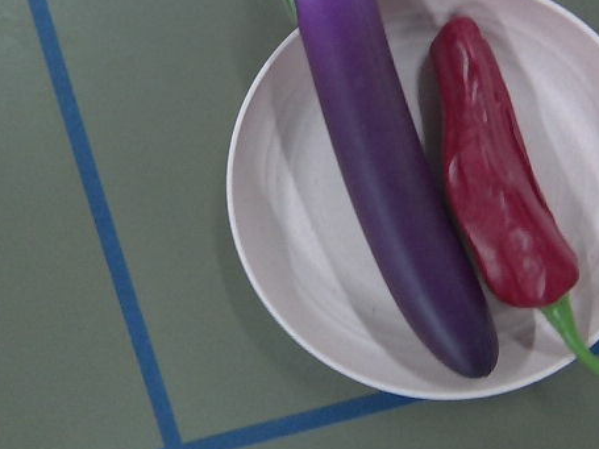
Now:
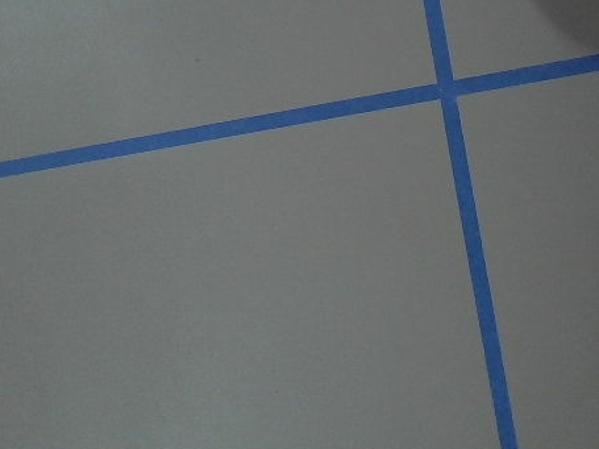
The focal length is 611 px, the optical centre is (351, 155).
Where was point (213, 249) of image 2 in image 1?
out of view
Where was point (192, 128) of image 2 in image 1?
out of view
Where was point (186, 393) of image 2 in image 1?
out of view
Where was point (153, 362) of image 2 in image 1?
out of view
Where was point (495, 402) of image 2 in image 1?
out of view
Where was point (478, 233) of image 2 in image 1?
out of view
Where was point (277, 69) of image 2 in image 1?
out of view
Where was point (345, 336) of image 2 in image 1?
out of view
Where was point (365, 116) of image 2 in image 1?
out of view
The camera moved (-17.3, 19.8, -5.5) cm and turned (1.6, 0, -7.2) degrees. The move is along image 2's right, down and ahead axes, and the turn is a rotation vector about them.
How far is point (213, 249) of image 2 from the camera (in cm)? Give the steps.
Match in image 1: out of view, so can't triangulate
Estimated depth ≈ 39.0 cm
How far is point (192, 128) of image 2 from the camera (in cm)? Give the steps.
Match in image 1: out of view, so can't triangulate
Estimated depth ≈ 39.3 cm
